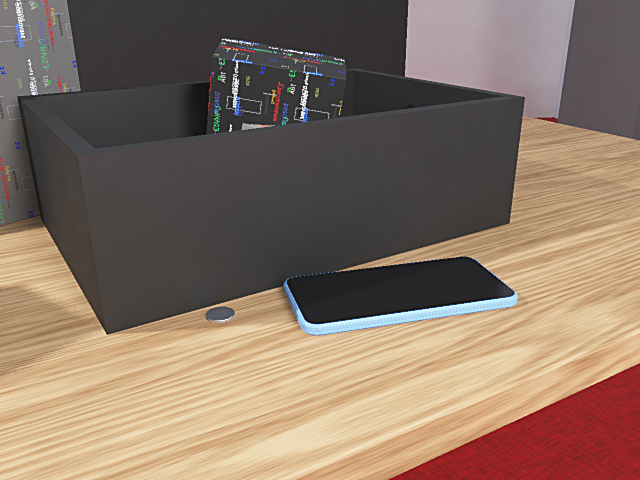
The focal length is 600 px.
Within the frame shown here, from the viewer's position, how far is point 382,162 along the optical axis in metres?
0.47

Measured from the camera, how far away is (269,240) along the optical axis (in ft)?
1.44

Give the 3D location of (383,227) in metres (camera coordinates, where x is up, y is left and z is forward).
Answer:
(0.010, -0.052, 0.495)

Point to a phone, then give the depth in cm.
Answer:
(395, 294), 42.9 cm

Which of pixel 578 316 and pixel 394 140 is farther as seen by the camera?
pixel 394 140

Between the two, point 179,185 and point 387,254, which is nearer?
point 179,185

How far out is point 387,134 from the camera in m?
0.47

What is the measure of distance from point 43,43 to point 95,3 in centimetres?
49.4

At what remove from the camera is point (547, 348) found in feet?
1.24

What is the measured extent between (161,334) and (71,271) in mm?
134

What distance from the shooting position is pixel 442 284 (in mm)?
443

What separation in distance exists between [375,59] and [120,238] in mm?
1039

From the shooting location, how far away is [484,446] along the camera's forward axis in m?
1.17

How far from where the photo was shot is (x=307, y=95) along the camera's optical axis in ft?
1.80

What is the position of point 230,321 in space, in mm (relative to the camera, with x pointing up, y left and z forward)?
(-56, 61, 411)

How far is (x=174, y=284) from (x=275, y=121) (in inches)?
8.47

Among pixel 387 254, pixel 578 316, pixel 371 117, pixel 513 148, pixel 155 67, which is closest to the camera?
pixel 578 316

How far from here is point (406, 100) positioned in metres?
0.65
